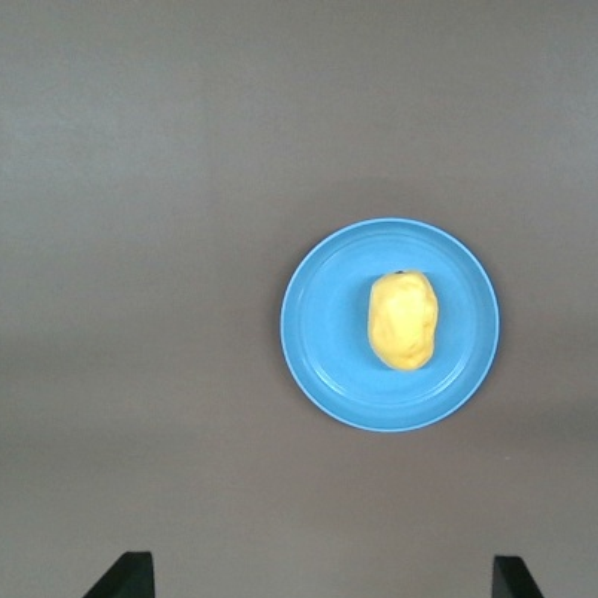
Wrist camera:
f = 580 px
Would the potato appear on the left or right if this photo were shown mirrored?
left
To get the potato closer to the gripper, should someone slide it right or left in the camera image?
left
